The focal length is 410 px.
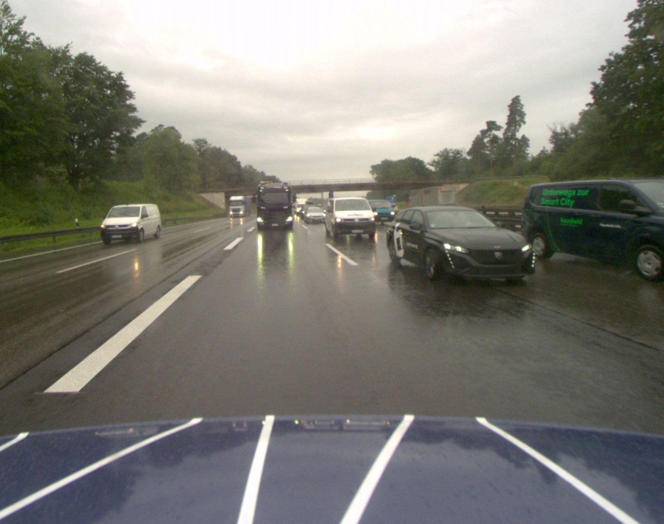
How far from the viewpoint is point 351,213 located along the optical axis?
19.1m

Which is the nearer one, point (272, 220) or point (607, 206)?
point (607, 206)

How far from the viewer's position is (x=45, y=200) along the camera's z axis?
28206mm

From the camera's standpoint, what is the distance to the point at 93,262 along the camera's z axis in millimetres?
12711

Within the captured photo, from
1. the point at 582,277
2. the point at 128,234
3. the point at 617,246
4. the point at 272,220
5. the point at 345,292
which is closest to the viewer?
the point at 345,292

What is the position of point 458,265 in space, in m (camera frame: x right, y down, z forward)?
(2.16, 0.02, 7.85)

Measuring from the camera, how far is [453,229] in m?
10.4

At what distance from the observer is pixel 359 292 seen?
8007mm

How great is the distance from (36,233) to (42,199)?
893 cm

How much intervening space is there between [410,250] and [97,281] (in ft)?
24.1

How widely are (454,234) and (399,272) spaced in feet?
5.91

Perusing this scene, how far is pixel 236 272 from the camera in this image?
1030cm

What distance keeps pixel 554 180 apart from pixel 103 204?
70.9 m

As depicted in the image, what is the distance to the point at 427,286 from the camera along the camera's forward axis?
27.8ft

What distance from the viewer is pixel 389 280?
918cm

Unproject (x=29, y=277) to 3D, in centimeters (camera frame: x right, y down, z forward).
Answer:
(-800, 46, 987)

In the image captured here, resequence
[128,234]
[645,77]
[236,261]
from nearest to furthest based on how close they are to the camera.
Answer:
[236,261] < [128,234] < [645,77]

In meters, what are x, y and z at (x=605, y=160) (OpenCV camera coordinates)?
(39.81, -15.51, 66.67)

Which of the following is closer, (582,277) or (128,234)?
(582,277)

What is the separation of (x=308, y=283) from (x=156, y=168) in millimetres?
61860

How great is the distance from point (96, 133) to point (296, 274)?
35905 mm

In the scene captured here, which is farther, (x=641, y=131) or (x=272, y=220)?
(x=641, y=131)

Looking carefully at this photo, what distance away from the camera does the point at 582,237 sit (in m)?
9.95
